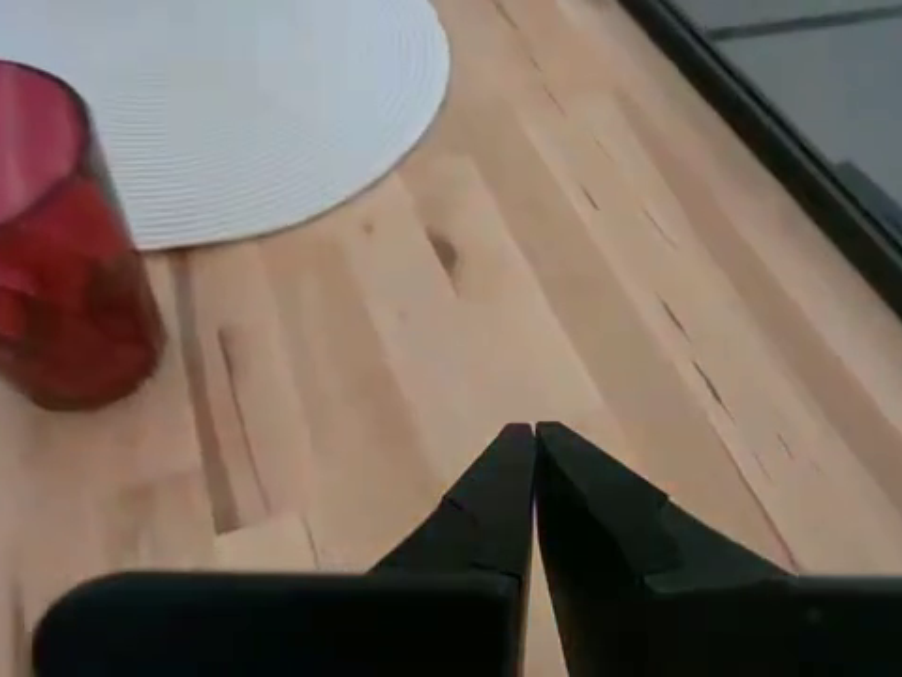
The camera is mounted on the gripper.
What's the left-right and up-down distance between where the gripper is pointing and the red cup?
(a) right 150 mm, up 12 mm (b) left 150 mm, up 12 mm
b
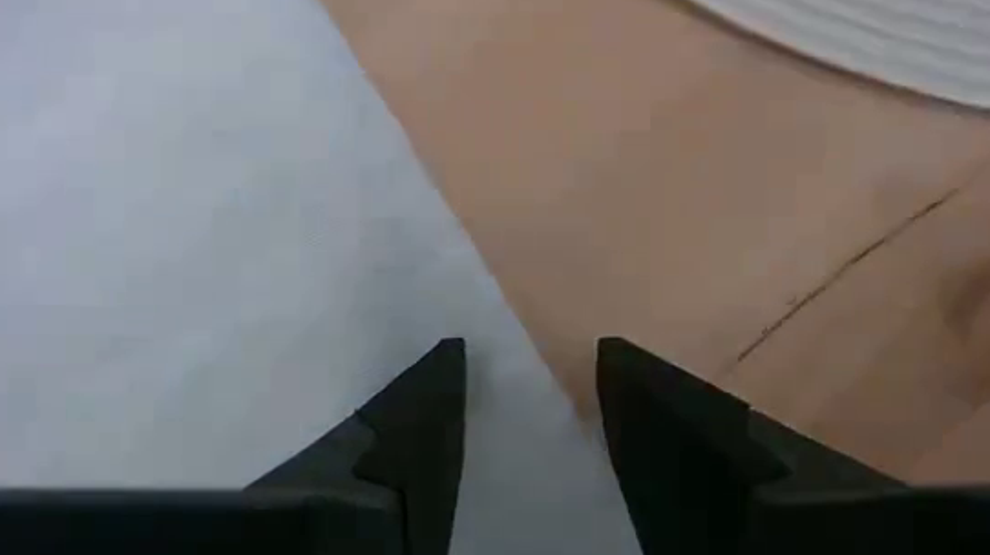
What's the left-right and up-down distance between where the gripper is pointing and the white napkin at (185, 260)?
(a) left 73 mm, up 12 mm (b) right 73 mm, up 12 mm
a
